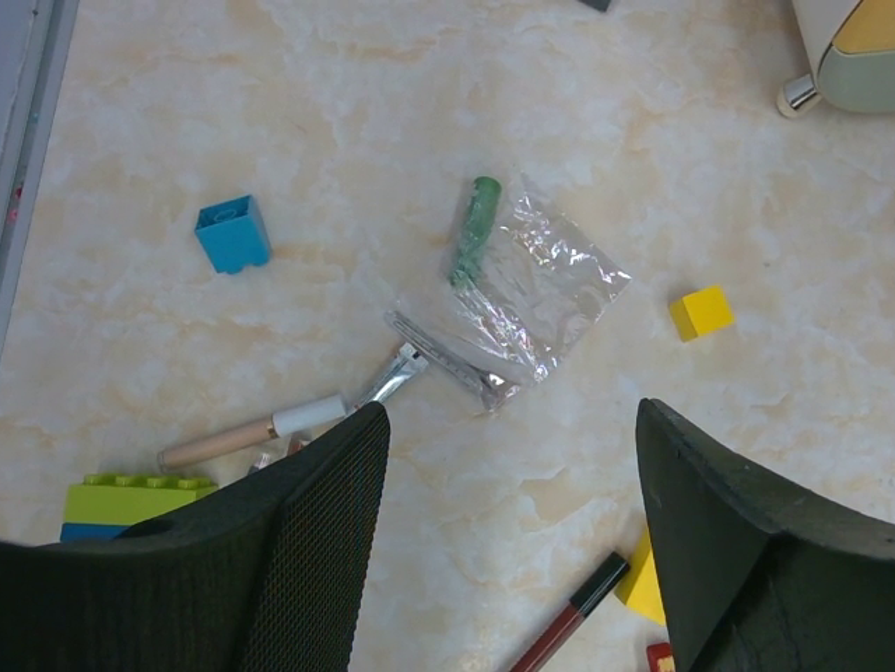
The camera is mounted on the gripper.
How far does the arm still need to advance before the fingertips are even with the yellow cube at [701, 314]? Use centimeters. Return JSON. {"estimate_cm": 15.9}
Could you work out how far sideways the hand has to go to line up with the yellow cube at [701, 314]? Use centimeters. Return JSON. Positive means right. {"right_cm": 11.1}
